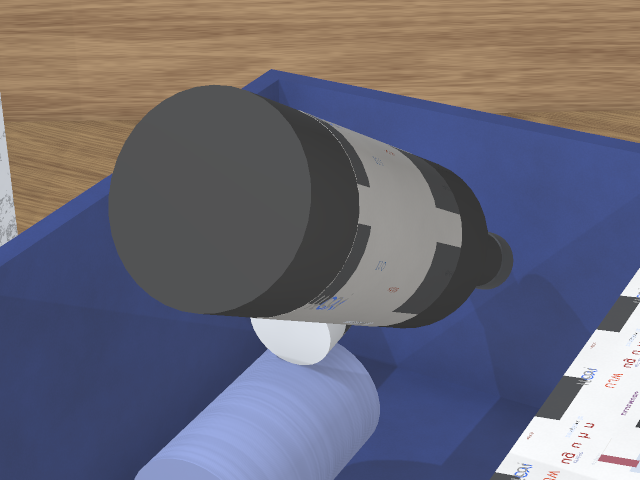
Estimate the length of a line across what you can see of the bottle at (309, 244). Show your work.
Physical size ≈ 7.5 cm
Endpoints: (303, 321), (319, 118)
Size in the image = √((319 - 303)² + (321 - 118)²) = 204 px
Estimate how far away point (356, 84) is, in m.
3.459
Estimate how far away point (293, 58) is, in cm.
342.2
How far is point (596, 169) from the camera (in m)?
0.728
